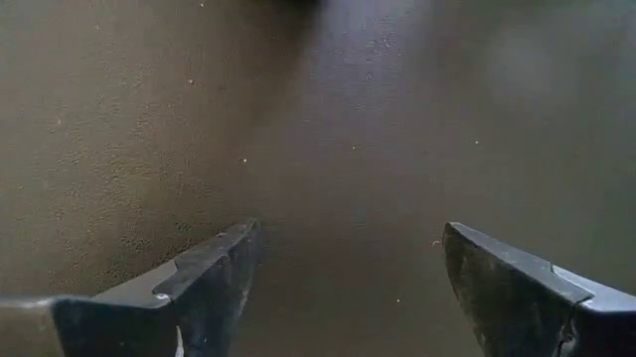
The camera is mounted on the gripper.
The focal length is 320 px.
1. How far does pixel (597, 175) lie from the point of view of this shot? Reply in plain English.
The z-distance from the camera to pixel (597, 175) is 16.5 centimeters.
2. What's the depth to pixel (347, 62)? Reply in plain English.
Pixel (347, 62) lies at roughly 11.6 centimeters from the camera.
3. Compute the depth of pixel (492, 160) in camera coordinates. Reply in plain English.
Pixel (492, 160) sits 13.9 centimeters from the camera.
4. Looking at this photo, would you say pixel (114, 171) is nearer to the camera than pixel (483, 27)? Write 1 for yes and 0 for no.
1
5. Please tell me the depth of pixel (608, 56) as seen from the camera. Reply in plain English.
Relative to the camera, pixel (608, 56) sits at a depth of 17.4 centimeters.
